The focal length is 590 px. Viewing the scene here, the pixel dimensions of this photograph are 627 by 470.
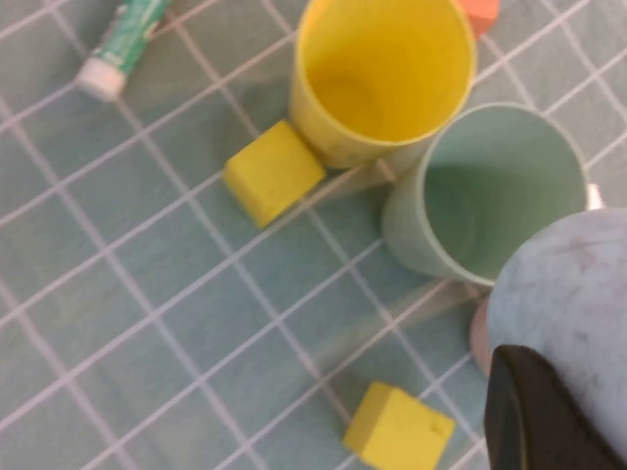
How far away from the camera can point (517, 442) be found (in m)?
0.095

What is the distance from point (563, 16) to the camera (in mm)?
369

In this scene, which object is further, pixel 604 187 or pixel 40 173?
pixel 604 187

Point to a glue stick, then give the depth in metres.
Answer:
[125,44], 0.295 metres

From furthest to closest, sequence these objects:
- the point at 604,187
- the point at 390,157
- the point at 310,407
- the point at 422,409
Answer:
the point at 604,187
the point at 390,157
the point at 310,407
the point at 422,409

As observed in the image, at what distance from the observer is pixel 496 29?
35.8cm

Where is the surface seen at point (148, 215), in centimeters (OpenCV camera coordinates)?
(-8.5, -1.4, 30.3)

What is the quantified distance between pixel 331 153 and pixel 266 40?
9.0 centimetres

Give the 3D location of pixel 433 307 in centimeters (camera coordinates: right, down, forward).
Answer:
(6.4, 3.6, 32.7)

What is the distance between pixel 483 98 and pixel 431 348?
148mm

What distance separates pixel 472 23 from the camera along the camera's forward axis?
1.060 feet

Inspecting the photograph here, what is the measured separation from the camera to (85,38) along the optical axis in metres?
0.309

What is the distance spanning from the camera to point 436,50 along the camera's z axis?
0.908ft

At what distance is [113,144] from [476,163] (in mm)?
185

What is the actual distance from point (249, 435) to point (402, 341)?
93 mm

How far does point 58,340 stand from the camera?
28.6 centimetres

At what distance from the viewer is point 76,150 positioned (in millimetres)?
301

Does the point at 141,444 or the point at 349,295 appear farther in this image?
the point at 349,295
